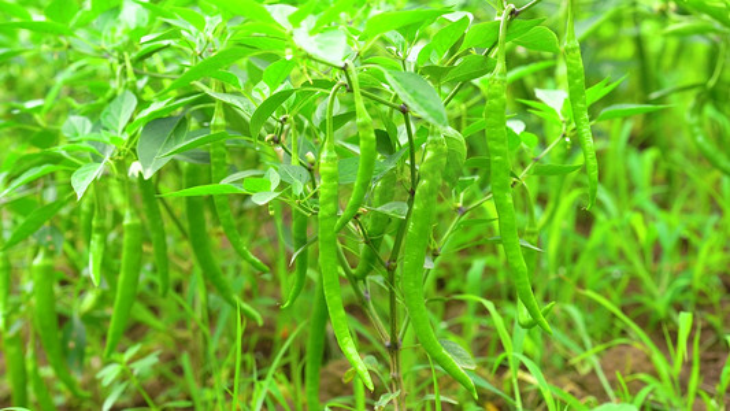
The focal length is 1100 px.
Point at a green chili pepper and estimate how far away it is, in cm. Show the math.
Pixel: (503, 177)
Edge pixels: (506, 10), (541, 328)
Span in the image = √((541 − 506)² + (328 − 10)²) = 320 px
Actual span ≈ 16.9 cm
Depth = focal length × actual span ÷ span in the image = 1100 × 16.9 ÷ 320 = 58.1 cm
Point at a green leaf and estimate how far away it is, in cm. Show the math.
Pixel: (208, 66)
Edge pixels: (160, 92), (247, 48)
Span in the image = √((247 − 160)² + (92 − 48)²) = 97 px
Actual span ≈ 5.2 cm
Depth = focal length × actual span ÷ span in the image = 1100 × 5.2 ÷ 97 = 59.0 cm
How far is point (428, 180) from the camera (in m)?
0.582
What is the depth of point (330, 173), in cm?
56.9
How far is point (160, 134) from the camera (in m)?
0.692
